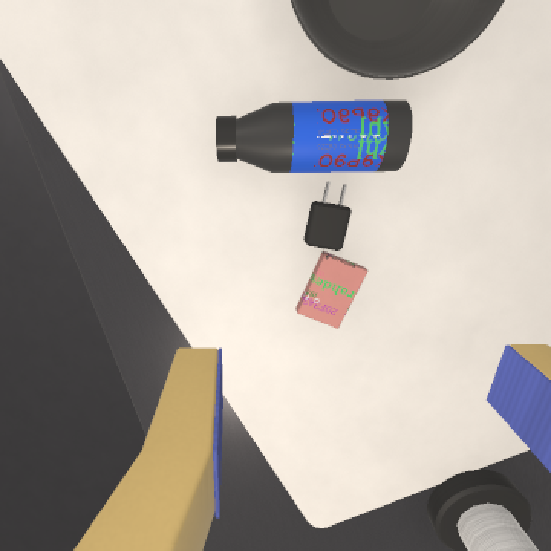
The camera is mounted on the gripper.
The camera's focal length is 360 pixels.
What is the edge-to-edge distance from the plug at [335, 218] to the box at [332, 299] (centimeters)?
0.4 cm
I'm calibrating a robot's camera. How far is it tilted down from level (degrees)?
73 deg
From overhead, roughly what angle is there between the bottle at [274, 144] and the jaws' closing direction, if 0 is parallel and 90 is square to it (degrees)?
1 deg
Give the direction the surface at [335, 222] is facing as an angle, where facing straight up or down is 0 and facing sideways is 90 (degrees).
1 deg
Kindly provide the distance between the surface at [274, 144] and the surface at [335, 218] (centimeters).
7.4 cm
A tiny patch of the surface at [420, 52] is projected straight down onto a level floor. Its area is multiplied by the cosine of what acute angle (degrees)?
46 deg
